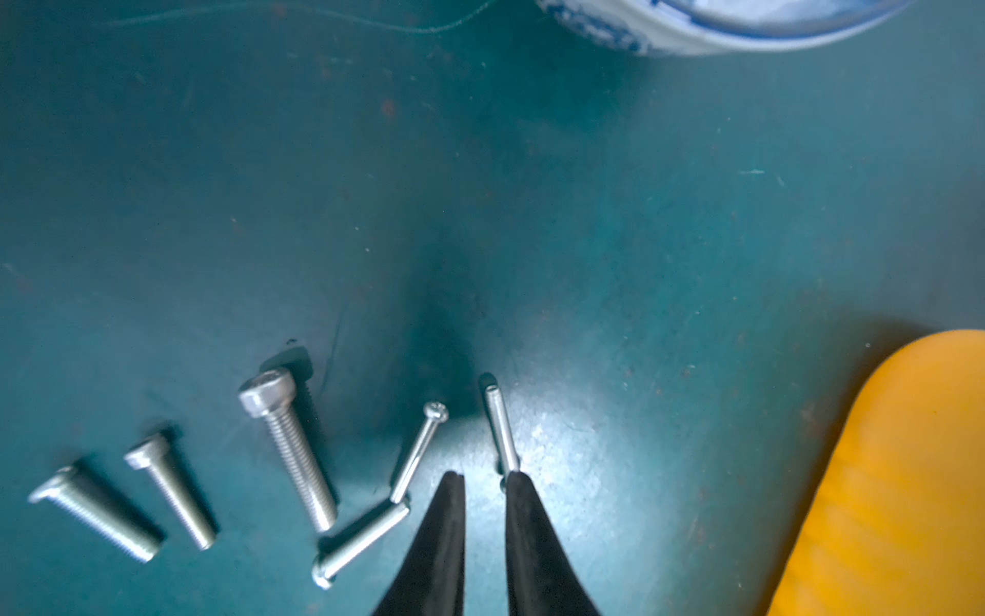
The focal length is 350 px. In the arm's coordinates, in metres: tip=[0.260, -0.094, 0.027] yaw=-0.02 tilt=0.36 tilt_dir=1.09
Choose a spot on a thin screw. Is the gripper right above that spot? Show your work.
Thin screw: pixel (501, 427)
Spot straight below the gripper: (478, 453)
Error right in the image ~ 0.007 m
Error up in the image ~ 0.009 m
Image right, in the arm's axes = (cos(yaw), sin(yaw)) = (cos(-0.02), sin(-0.02)) = (1.000, -0.020)
Image up, in the arm's axes = (-sin(yaw), cos(yaw)) = (0.020, 1.000)
Move = error right * image right + error up * image up = 0.007 * (1.000, -0.020) + 0.009 * (0.020, 1.000) = (0.007, 0.009) m
New position = tip + move = (0.260, -0.094) + (0.007, 0.009) = (0.267, -0.085) m
Distance to move = sqrt(0.007**2 + 0.009**2) = 0.011 m
Lined up (within 0.02 m)? 0.011 < 0.02, so yes
